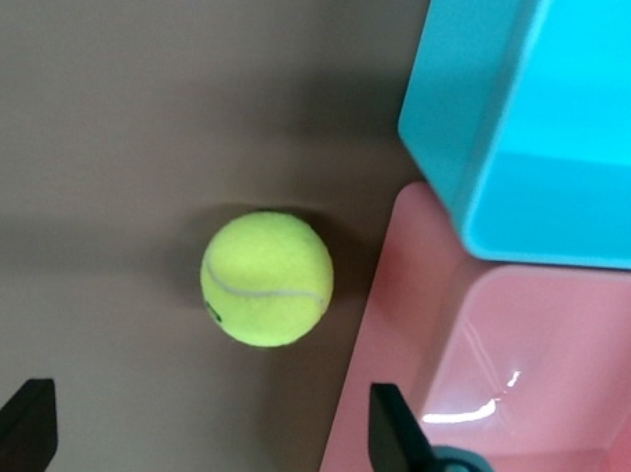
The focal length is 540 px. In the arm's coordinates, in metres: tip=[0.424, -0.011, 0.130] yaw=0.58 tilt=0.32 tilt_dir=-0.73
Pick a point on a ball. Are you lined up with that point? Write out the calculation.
Ball: at (265, 279)
Spot straight below the gripper: (207, 208)
Gap right in the image ≈ 0.025 m
Gap up in the image ≈ -0.013 m
Image right, in the arm's axes = (cos(yaw), sin(yaw)) = (cos(0.58), sin(0.58)) = (0.836, 0.548)
Image up, in the arm's axes = (-sin(yaw), cos(yaw)) = (-0.548, 0.836)
Move = gap right × image right + gap up × image up = 0.025 × (0.836, 0.548) + (-0.013) × (-0.548, 0.836) = (0.028, 0.003) m
New position = tip + move = (0.424, -0.011) + (0.028, 0.003) = (0.452, -0.008) m
Distance to move = √(0.028² + 0.003²) = 0.028 m
Lined up (within 0.02 m)? 0.028 ≥ 0.02, so no
